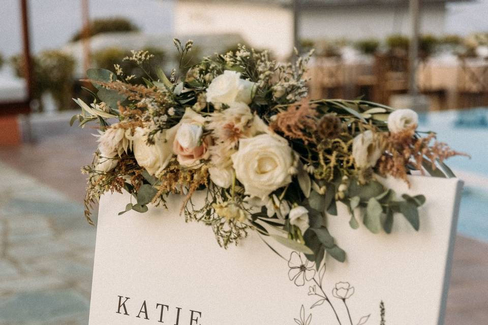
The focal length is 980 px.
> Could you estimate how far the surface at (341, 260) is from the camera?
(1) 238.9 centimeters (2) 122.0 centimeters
2
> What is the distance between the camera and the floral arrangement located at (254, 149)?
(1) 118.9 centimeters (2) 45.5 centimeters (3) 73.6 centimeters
1
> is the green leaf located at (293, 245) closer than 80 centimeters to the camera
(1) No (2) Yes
1
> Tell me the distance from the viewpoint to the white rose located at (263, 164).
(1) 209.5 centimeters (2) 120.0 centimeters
2
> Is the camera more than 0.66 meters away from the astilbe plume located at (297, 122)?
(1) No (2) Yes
2
